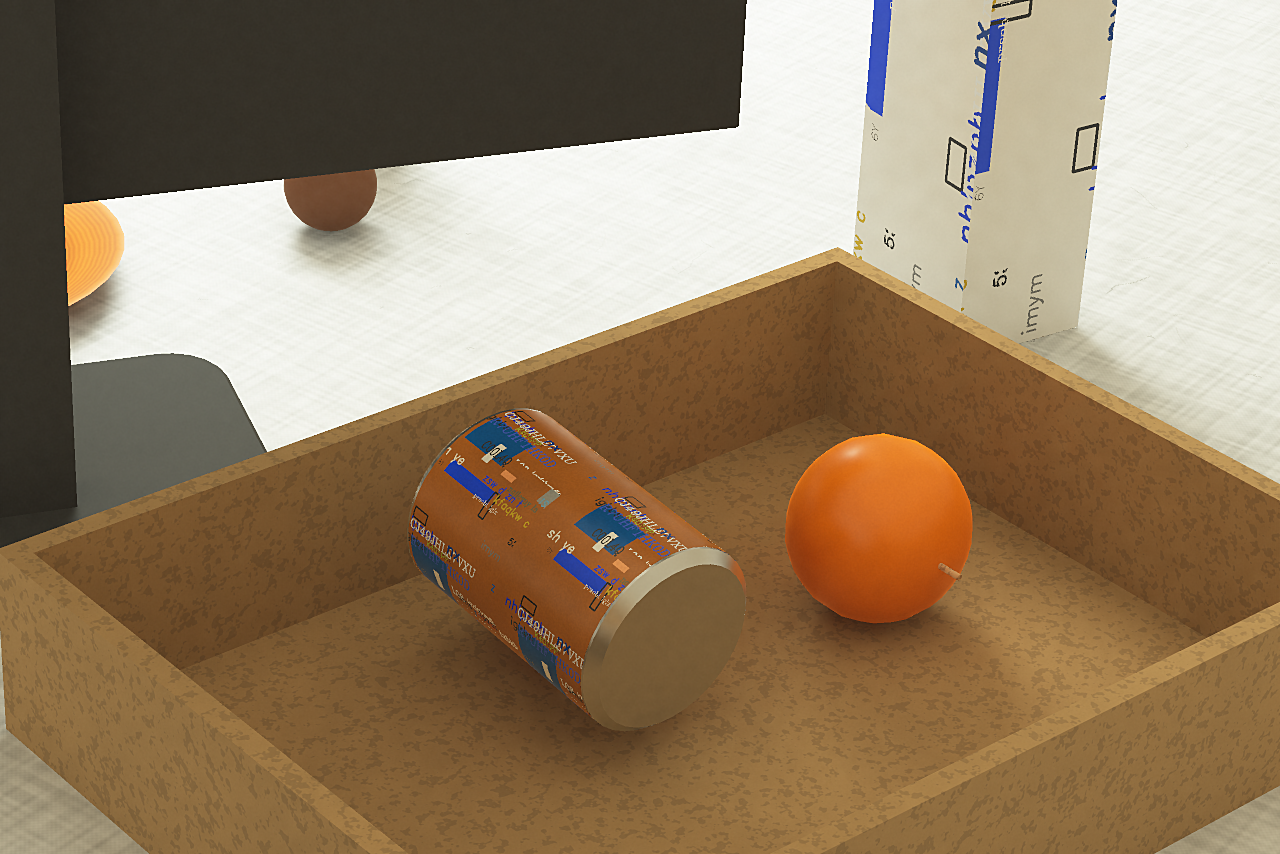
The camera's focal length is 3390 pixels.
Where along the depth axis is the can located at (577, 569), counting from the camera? 1.16 m
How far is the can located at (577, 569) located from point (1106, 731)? 0.19 m
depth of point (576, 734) 1.22 m
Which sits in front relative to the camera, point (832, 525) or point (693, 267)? point (832, 525)
